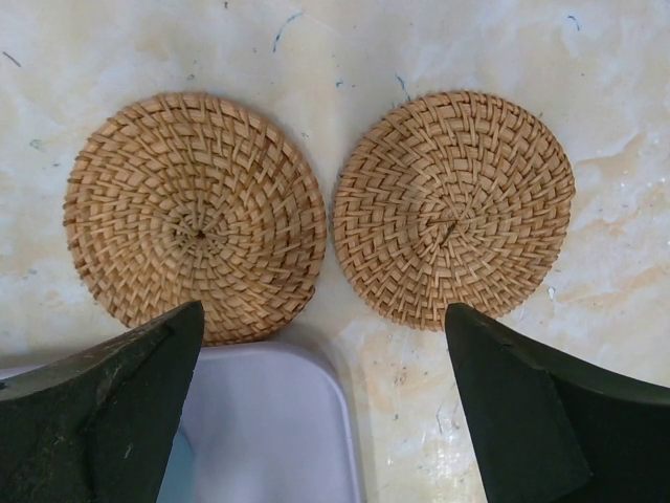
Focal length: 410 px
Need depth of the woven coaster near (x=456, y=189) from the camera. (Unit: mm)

Maybe 164 mm.

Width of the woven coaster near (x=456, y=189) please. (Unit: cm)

Probably around 9.6 cm.

